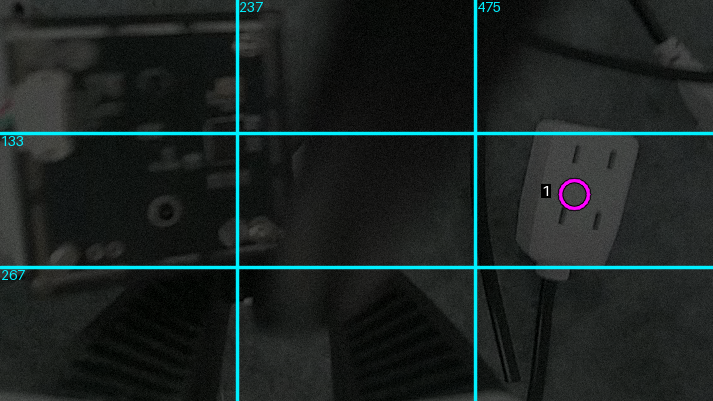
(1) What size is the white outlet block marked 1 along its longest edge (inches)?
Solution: 2.2 inches
